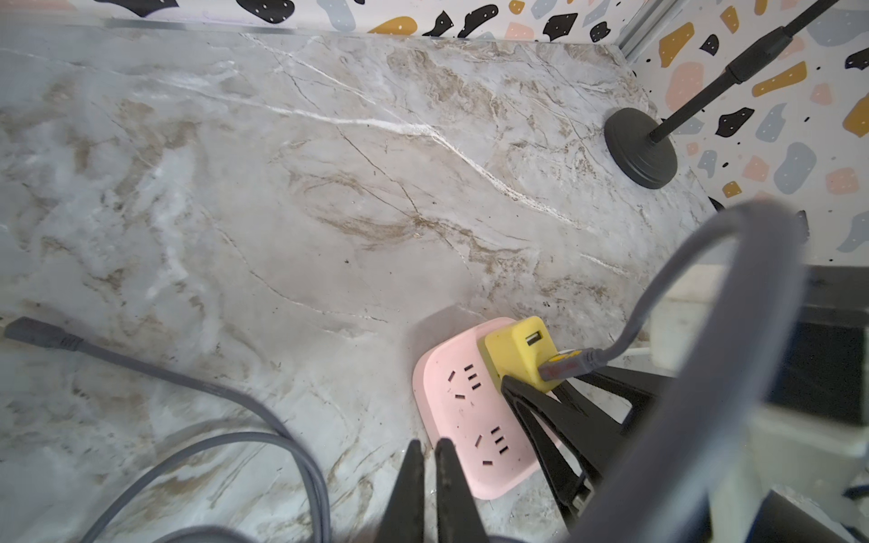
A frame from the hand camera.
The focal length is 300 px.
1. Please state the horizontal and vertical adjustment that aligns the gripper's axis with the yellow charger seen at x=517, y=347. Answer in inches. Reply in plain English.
To center the yellow charger seen at x=517, y=347 on the tool axis, the gripper moves 2.1 inches right and 1.2 inches down.
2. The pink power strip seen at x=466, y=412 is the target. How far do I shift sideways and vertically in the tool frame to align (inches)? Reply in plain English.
The sideways and vertical offset from the gripper's axis to the pink power strip seen at x=466, y=412 is 1.0 inches right and 3.0 inches down.
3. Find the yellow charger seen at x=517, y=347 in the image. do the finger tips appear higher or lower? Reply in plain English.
The finger tips are lower in the image.
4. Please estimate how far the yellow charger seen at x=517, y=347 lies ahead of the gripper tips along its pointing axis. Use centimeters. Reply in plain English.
Moving straight along its axis, the tool tip reaches the level of the yellow charger seen at x=517, y=347 after 8.8 centimeters.
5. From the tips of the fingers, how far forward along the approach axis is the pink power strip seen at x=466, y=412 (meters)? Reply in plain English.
The approach-axis offset between the TCP and the pink power strip seen at x=466, y=412 is 0.082 meters.
